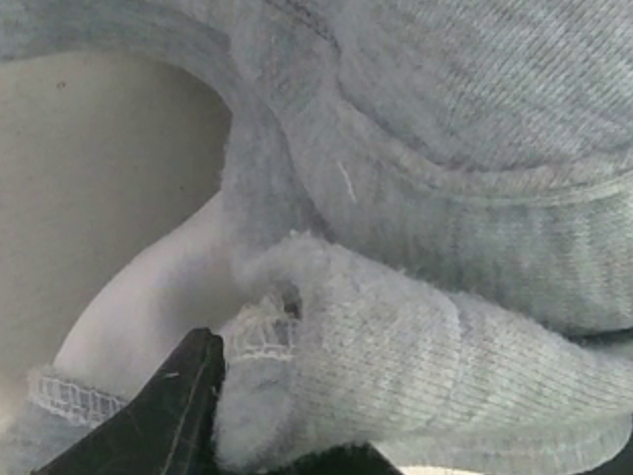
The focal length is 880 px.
[INFO] the ribbed hem at pixel (439, 362) or the surface at (341, 110) in front: ribbed hem at pixel (439, 362)
[INFO] the surface at (500, 309) or the surface at (59, 147) in front: surface at (500, 309)
[INFO] the surface at (224, 396) camera range (millimeters): 110
[INFO] the surface at (502, 344) observed depth (millimeters): 105
